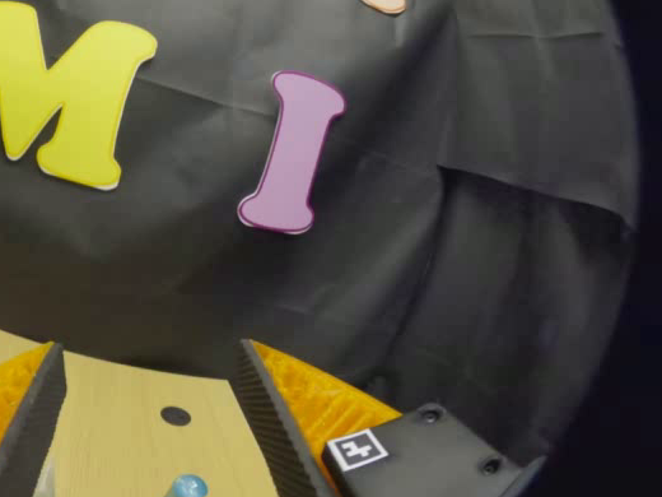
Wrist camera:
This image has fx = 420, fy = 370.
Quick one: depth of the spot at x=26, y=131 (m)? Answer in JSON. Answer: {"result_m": 0.546}
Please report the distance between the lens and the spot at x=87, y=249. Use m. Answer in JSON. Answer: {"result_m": 0.650}
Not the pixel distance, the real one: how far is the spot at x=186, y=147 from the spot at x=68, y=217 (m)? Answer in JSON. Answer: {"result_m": 0.256}
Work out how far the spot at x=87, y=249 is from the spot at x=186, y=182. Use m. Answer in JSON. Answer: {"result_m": 0.228}
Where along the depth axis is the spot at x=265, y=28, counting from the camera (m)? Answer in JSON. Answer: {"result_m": 0.686}
